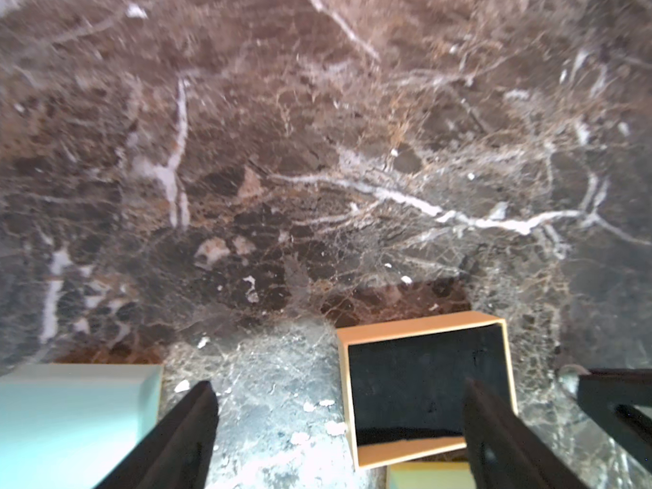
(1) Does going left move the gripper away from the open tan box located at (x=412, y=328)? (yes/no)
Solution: yes
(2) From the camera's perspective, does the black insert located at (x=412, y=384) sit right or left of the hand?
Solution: right
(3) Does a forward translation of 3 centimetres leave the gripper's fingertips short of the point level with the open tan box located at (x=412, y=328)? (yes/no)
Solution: yes
